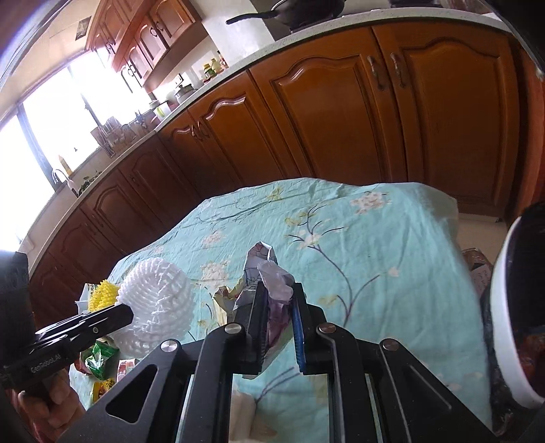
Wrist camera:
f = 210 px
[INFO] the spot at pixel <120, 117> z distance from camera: 47 inches
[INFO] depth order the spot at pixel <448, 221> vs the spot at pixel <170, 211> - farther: the spot at pixel <170, 211>
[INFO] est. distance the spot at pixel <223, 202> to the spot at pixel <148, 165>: 37 inches
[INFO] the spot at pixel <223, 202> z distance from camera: 23 inches
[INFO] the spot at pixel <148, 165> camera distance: 44 inches
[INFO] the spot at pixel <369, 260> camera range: 8 inches
